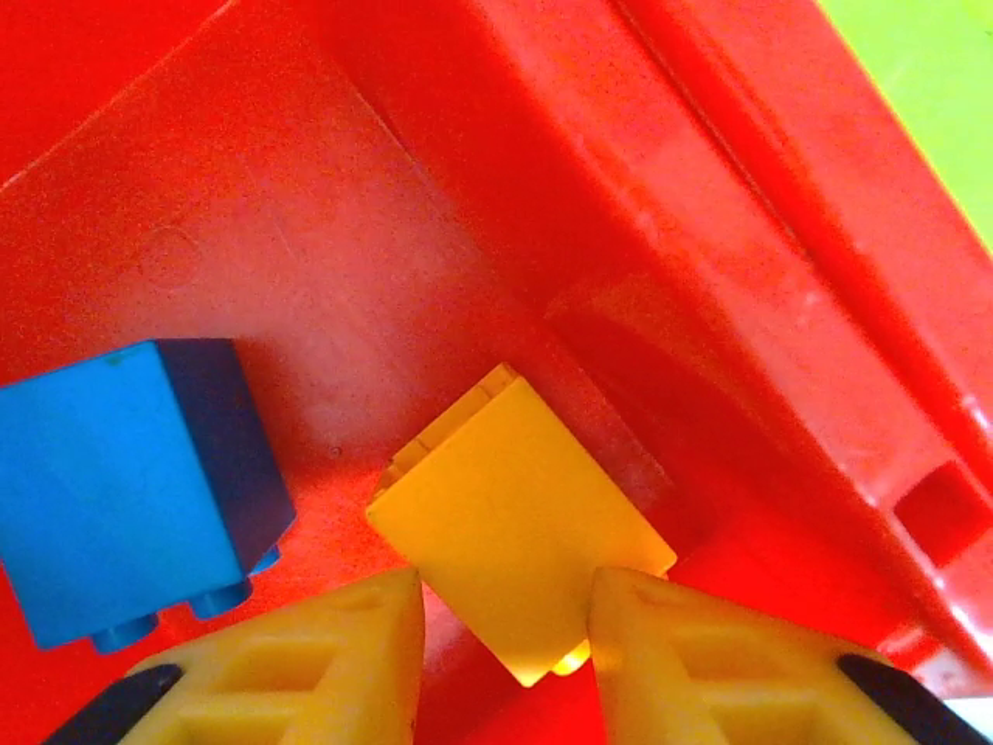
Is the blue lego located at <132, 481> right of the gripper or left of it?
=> left
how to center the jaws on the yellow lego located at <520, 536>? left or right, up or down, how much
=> right 2 mm / up 11 mm
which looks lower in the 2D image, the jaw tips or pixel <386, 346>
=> the jaw tips
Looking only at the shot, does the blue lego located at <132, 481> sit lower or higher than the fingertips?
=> higher
